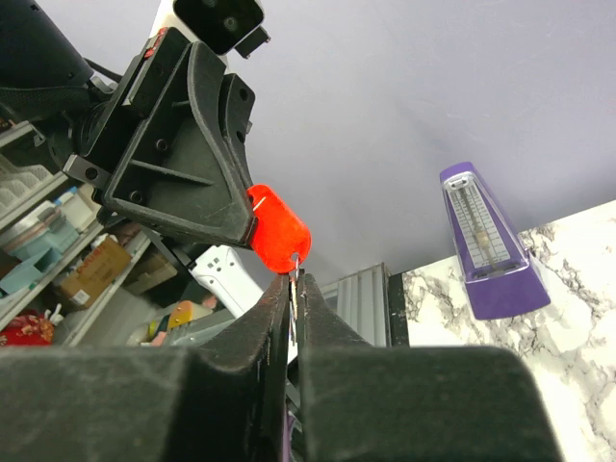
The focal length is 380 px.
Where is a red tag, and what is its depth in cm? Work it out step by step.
Location: (281, 236)
Opposite edges: (251, 246), (291, 210)
Apparent size = sqrt((291 - 251)^2 + (246 - 210)^2) = 54 px
Actual size ≈ 2.2 cm
Distance = focal length * actual size / apparent size = 380 * 2.2 / 54 = 15.5 cm
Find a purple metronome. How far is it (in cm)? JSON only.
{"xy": [503, 283], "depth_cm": 46.3}
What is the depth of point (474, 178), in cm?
42.3
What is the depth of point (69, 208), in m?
2.102
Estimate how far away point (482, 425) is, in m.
0.030
